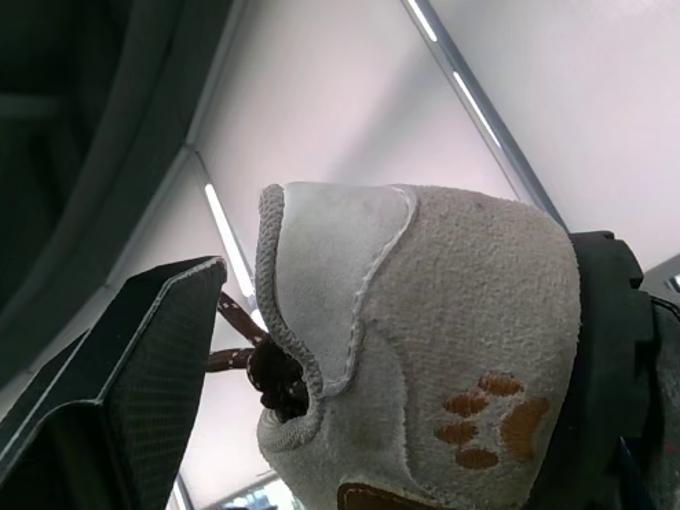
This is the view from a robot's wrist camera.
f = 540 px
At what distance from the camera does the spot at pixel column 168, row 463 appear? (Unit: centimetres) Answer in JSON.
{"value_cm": 7.9}

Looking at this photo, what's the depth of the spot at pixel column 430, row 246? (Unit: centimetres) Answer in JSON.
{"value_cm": 8.8}

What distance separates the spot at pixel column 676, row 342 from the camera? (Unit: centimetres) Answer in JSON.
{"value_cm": 7.9}

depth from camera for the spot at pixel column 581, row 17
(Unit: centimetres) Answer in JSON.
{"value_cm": 84.0}

